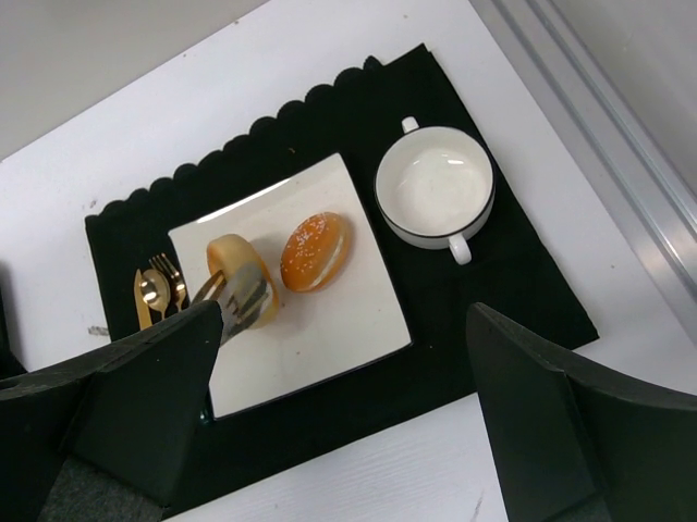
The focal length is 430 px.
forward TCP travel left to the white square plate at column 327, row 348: 4.6 inches
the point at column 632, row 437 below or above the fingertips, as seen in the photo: below
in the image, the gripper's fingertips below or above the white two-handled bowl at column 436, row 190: below
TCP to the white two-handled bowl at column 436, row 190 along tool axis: 9.5 inches
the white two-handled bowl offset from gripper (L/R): 3.2 inches to the right
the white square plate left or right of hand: left
